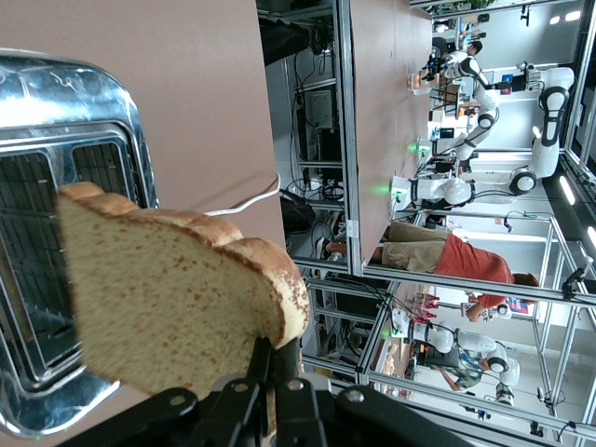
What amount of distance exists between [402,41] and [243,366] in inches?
85.15

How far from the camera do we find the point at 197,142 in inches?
23.55

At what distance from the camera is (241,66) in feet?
2.246

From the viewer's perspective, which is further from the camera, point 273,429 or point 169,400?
point 273,429

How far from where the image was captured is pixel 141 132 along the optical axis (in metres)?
0.280

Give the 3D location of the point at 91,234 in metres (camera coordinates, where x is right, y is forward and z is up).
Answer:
(-0.105, 0.180, -0.005)

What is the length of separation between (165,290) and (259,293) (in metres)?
0.052

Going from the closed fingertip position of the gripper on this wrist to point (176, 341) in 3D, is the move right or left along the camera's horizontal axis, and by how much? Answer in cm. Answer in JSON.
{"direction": "left", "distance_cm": 4.9}

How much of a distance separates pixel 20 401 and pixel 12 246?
97 millimetres

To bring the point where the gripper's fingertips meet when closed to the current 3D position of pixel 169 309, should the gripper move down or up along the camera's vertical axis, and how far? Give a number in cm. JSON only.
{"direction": "up", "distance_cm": 2.0}

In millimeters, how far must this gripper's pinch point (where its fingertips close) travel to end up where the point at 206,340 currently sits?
33

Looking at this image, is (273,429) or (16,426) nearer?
(273,429)

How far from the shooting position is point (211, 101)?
0.618m

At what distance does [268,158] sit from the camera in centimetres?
80.2

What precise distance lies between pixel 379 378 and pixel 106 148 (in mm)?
2011

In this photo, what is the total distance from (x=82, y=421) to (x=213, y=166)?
41.7 cm

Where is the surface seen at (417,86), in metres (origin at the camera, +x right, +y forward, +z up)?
(0.760, 2.325, 0.901)

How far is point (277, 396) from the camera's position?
0.367 ft

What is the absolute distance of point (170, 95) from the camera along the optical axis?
0.536 meters

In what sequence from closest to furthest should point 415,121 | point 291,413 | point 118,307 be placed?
point 291,413
point 118,307
point 415,121

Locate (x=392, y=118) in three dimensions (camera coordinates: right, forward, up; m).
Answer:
(0.480, 1.875, 0.554)

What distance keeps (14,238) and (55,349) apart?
7.8 centimetres

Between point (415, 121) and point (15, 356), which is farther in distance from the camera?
point (415, 121)

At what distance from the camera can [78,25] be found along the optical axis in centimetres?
40.6

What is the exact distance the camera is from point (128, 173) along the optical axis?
273 millimetres

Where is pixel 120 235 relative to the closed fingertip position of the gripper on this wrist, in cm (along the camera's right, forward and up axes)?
(-7.5, 0.7, 5.5)

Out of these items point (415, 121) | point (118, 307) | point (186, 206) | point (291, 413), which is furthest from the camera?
point (415, 121)
